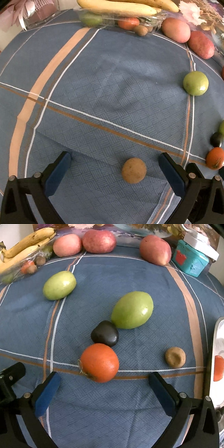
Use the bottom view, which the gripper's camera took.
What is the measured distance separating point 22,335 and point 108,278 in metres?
0.156

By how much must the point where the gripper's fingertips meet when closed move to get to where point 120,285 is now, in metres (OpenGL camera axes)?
(0.022, 0.119, -0.018)

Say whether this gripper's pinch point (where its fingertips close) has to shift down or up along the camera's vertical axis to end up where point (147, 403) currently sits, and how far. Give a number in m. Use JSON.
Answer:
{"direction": "down", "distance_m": 0.028}

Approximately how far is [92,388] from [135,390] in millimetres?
45

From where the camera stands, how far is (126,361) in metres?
0.110

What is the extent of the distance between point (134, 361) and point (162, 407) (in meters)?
0.057

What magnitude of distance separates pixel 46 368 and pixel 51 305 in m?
0.087

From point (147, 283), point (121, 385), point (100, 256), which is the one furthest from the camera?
point (100, 256)

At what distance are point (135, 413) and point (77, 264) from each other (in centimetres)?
25.3

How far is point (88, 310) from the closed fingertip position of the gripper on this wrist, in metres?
0.079

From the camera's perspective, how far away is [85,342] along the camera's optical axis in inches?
4.51

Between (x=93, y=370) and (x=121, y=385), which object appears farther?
(x=121, y=385)

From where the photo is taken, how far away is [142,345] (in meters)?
0.117

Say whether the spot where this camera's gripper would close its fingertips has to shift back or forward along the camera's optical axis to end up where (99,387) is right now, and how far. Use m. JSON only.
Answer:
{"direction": "back", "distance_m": 0.028}

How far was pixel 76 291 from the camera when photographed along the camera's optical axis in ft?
0.459

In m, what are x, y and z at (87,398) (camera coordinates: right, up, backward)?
(-0.024, -0.063, -0.093)

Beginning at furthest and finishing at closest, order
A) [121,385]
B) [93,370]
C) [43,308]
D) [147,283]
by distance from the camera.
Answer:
1. [147,283]
2. [43,308]
3. [121,385]
4. [93,370]

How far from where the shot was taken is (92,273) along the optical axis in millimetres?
153

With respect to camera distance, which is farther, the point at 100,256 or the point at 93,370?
the point at 100,256

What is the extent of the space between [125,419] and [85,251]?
1.077 feet

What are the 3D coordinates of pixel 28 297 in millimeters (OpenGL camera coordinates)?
(-145, 72, -136)

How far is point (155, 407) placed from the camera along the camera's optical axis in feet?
0.302

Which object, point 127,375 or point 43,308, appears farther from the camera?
point 43,308

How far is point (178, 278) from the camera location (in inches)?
6.71

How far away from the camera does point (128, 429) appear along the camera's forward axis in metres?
0.082

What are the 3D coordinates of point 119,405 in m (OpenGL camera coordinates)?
(0.009, -0.072, -0.092)

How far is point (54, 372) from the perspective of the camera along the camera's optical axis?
0.090m
